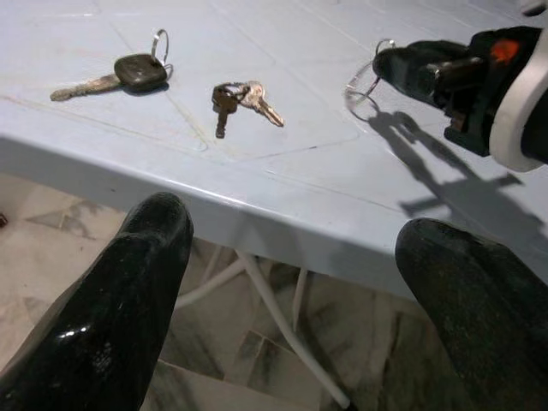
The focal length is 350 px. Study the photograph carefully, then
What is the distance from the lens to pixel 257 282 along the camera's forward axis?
64.1 centimetres

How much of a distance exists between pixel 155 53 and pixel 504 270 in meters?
0.305

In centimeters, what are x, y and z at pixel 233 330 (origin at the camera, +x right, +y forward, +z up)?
(-10.8, 87.9, -31.3)

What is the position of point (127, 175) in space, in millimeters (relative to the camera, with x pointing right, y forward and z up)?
(-89, 207, 19)

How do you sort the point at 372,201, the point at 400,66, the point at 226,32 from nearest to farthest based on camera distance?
1. the point at 400,66
2. the point at 372,201
3. the point at 226,32

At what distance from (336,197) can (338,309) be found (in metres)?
0.800

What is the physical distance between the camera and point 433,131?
0.927 feet

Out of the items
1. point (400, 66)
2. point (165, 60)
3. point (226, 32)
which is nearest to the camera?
point (400, 66)

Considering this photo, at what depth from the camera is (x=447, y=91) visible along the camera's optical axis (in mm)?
167

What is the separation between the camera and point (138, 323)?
0.064 metres

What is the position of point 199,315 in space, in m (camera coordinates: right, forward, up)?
(-0.194, 0.889, -0.277)

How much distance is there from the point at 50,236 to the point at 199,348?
51.4 centimetres

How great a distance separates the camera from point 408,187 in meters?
0.234

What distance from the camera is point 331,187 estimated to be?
0.731 feet

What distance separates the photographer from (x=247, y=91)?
10.62 inches

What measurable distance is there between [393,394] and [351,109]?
810 mm

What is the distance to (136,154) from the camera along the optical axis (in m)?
0.216

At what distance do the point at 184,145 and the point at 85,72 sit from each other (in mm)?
113

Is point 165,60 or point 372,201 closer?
point 372,201

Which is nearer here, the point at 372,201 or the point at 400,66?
the point at 400,66

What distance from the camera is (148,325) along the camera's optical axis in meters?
0.070

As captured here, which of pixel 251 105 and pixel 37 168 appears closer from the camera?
pixel 37 168

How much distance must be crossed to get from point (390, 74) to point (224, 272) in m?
0.581
